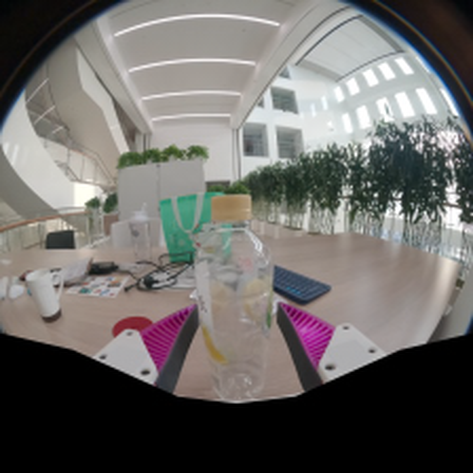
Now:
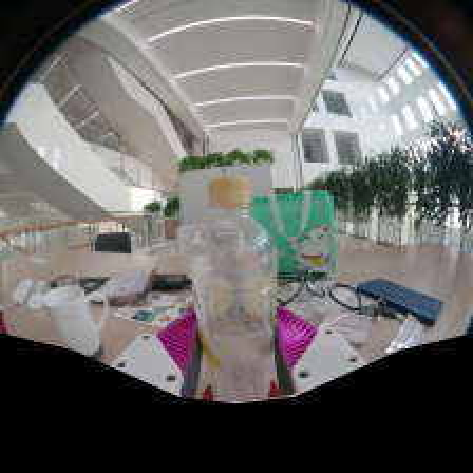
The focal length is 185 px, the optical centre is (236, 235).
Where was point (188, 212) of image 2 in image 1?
[125, 207]
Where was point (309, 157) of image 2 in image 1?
[249, 151]
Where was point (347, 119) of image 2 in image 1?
[293, 115]
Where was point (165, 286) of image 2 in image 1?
[99, 270]
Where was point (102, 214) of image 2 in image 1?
[49, 212]
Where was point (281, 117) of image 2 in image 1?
[225, 111]
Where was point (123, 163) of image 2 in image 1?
[70, 159]
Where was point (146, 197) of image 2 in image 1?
[88, 193]
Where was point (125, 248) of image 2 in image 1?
[71, 244]
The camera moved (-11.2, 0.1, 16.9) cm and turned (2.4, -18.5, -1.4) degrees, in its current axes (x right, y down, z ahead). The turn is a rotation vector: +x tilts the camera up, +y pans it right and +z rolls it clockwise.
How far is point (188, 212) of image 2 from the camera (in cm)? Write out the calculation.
Same point in image 1: (125, 207)
Lens distortion: too large to triangulate
Estimated depth ≈ 300.6 cm
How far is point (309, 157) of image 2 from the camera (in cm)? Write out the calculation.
Same point in image 1: (249, 151)
Lens distortion: too large to triangulate
Estimated depth ≈ 699.4 cm
